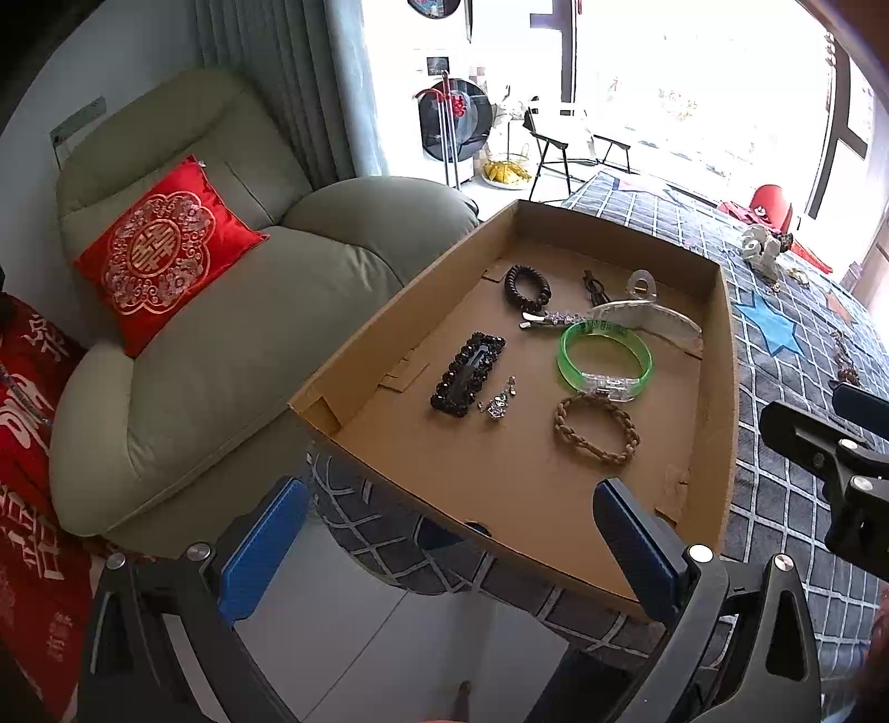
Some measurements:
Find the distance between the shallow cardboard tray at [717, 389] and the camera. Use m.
0.192
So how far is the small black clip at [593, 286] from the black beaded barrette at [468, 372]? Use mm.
167
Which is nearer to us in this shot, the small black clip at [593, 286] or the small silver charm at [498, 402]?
small silver charm
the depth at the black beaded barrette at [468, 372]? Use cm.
24.6
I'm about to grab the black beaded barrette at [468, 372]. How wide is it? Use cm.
3.0
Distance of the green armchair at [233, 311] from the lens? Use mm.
482
